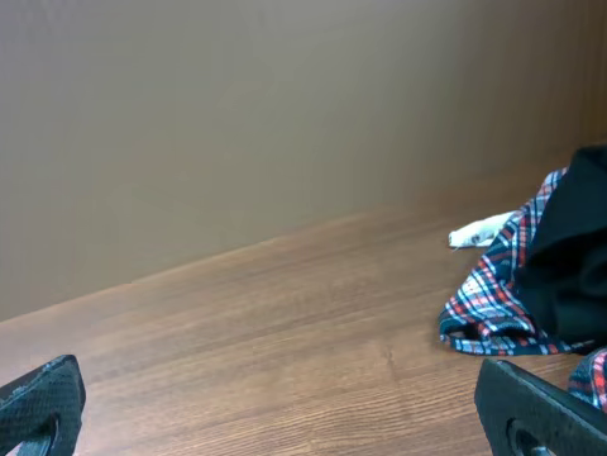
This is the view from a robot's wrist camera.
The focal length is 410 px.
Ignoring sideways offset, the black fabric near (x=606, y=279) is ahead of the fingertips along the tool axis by 18 centimetres.
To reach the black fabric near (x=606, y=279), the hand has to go right.
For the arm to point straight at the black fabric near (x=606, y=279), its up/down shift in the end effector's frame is 8 centimetres down.
